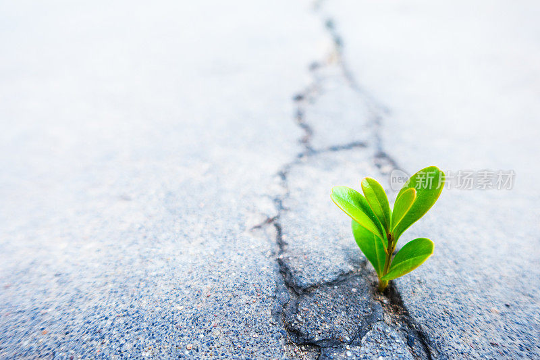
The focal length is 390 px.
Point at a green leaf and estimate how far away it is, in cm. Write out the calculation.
Location: (424, 196)
Opposite edges: (395, 240), (437, 167)
Size in the image = sqrt((437 - 395)^2 + (240 - 167)^2) = 84 px
True size: about 3.7 cm
Depth = focal length * true size / size in the image = 390 * 3.7 / 84 = 17.2 cm
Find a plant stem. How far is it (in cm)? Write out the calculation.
Location: (387, 262)
Opposite edges: (381, 292), (391, 234)
Size in the image = sqrt((391 - 381)^2 + (292 - 234)^2) = 59 px
True size: about 2.9 cm
Depth = focal length * true size / size in the image = 390 * 2.9 / 59 = 19.2 cm
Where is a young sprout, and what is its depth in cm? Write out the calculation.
Location: (390, 223)
Opposite edges: (379, 290), (420, 170)
Size in the image = sqrt((420 - 379)^2 + (290 - 170)^2) = 127 px
True size: about 5.8 cm
Depth = focal length * true size / size in the image = 390 * 5.8 / 127 = 17.8 cm
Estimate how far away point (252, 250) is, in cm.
23.0
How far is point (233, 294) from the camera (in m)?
0.204
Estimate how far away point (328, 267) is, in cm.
21.9
